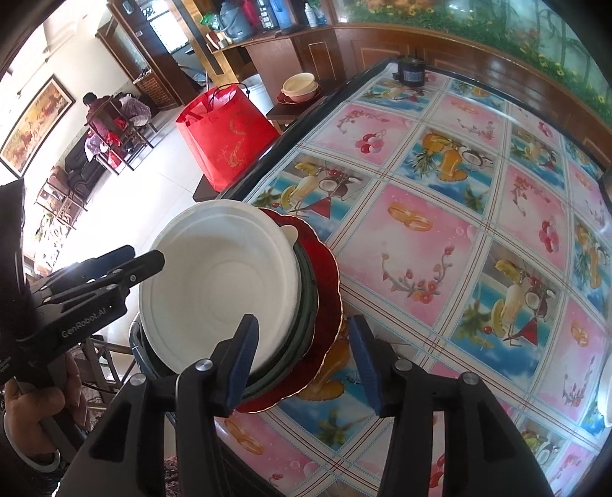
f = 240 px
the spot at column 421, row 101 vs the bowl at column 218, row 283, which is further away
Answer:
The spot at column 421, row 101
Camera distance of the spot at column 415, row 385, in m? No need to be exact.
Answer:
0.06 m
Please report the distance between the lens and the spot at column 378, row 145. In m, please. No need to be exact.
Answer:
0.29 m
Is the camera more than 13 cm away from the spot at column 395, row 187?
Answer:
Yep
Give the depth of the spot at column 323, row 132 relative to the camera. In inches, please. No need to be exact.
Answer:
13 in
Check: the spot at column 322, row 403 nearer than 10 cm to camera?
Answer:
Nope
